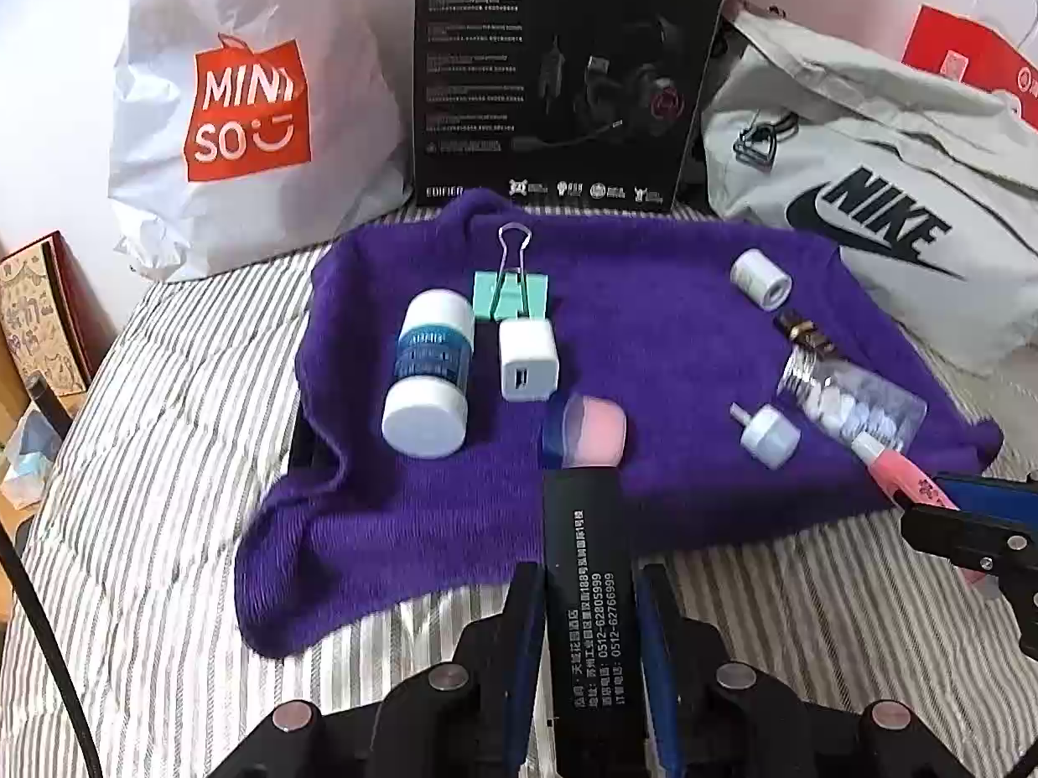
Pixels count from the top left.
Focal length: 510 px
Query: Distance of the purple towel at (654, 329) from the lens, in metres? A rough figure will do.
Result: 0.29
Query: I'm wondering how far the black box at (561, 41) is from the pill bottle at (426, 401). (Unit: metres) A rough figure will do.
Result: 0.27
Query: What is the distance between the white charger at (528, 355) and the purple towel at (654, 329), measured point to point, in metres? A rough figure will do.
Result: 0.09
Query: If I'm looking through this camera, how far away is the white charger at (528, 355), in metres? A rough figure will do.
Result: 0.23
